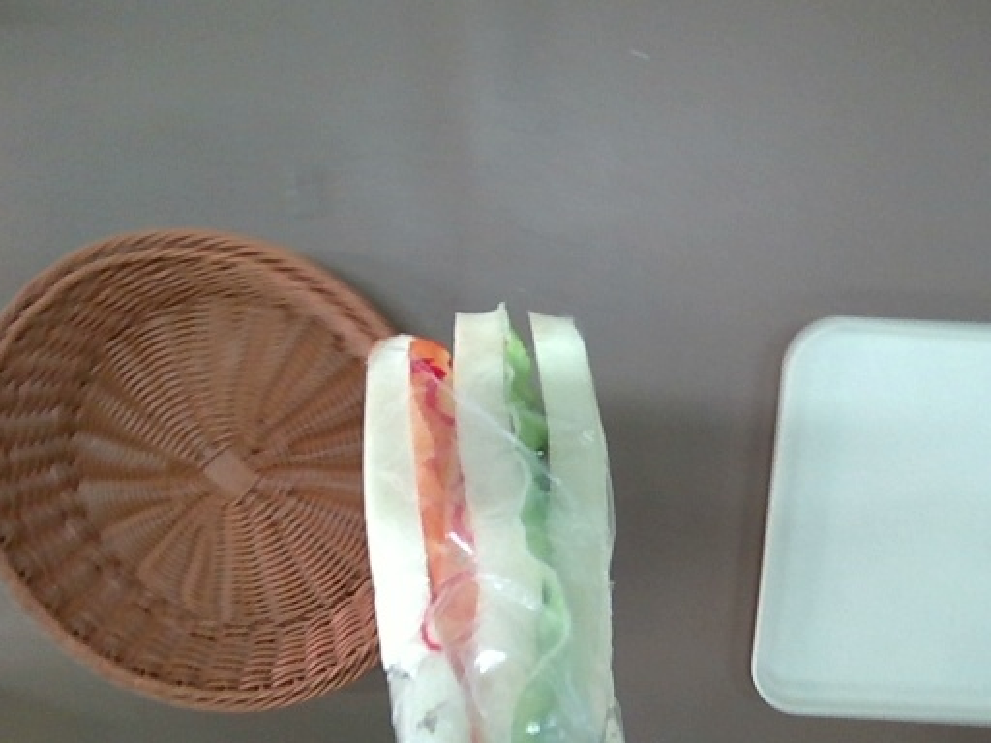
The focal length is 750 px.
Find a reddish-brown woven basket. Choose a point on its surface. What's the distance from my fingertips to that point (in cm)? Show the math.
Where the fingertips would meet: at (507, 685), depth ≈ 16.3 cm
Reddish-brown woven basket: at (159, 438), depth ≈ 47.8 cm
Ahead = object depth - fingertip depth = 47.8 - 16.3 = 31.5 cm
Right of the fingertips ≈ -24.6 cm
Down from the fingertips ≈ -5.7 cm
Straight-line distance = √(ahead² + right² + down²) = √(31.5² + (-24.6)² + (-5.7)²) = 40.4 cm
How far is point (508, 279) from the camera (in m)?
0.463
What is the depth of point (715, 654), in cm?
51.2
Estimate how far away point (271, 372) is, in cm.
46.6
